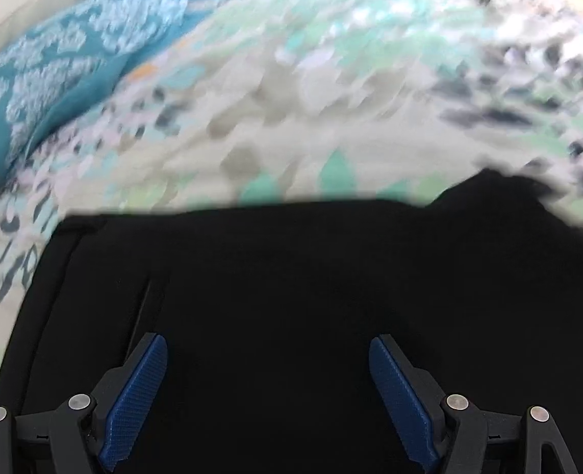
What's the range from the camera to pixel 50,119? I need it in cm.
Its depth is about 32.2 centimetres.
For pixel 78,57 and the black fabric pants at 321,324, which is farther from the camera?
Pixel 78,57 is deeper.
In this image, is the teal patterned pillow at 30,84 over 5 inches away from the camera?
yes
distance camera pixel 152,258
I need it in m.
The camera is 0.153 metres from pixel 152,258.
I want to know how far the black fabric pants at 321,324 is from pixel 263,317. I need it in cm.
2.5 centimetres or so.
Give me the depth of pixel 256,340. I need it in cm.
It's 12.7 centimetres away.
